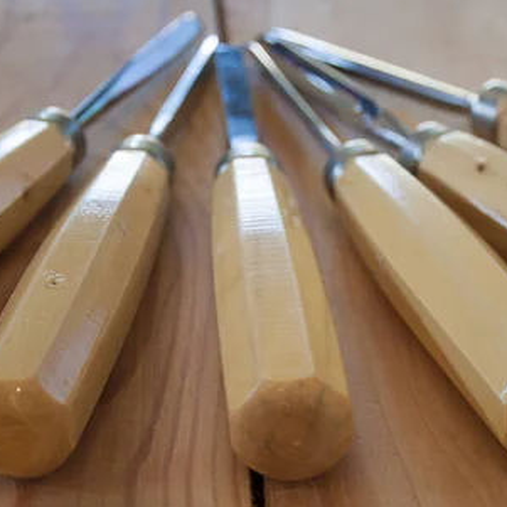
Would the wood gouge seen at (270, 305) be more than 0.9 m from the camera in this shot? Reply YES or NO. NO
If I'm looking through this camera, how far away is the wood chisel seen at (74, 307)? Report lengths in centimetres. 41.3 cm
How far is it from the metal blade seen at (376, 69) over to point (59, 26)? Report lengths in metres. 0.135 m
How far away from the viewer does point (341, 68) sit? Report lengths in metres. 0.591 m
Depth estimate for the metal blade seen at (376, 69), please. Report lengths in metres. 0.577 m
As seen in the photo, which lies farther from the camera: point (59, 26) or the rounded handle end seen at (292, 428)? Point (59, 26)
